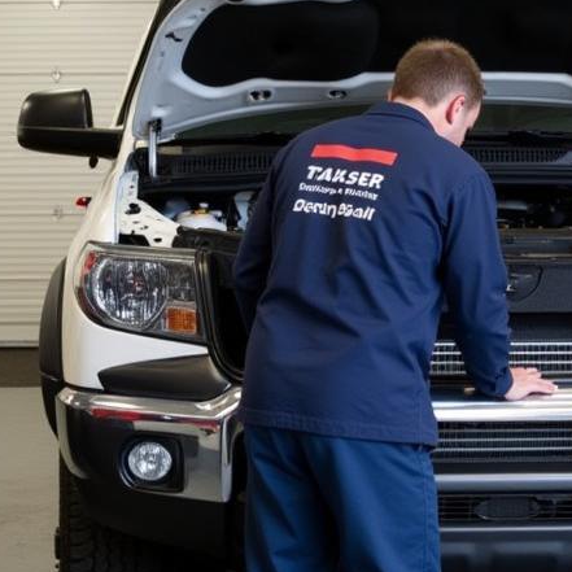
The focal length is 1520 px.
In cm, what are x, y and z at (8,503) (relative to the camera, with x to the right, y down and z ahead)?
(-107, 84, 584)

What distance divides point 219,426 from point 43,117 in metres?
1.36

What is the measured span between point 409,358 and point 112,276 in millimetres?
822

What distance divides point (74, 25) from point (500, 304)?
10413 mm

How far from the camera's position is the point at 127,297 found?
318 centimetres

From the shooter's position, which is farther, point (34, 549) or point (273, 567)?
point (34, 549)

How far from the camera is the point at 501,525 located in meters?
2.94

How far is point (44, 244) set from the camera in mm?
12778

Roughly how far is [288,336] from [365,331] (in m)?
0.15

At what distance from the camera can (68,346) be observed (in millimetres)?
3192

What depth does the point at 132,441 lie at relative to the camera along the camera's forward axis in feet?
9.99

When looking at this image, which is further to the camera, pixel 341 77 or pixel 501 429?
pixel 341 77

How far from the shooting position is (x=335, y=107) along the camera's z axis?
416cm

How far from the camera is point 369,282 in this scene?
2607mm

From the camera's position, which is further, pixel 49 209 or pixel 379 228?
pixel 49 209

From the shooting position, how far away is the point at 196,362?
3.05 m

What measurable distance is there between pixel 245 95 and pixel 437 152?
132cm

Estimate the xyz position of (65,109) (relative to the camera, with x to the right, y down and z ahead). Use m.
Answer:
(-0.58, -0.46, 4.02)

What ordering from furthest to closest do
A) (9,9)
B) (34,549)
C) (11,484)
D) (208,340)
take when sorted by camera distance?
1. (9,9)
2. (11,484)
3. (34,549)
4. (208,340)

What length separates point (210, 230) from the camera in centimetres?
337

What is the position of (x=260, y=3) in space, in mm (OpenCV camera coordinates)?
(-62, -665, 3614)

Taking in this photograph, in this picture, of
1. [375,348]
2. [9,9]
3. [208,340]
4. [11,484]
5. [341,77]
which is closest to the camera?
[375,348]

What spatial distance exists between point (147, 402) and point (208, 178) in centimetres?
72
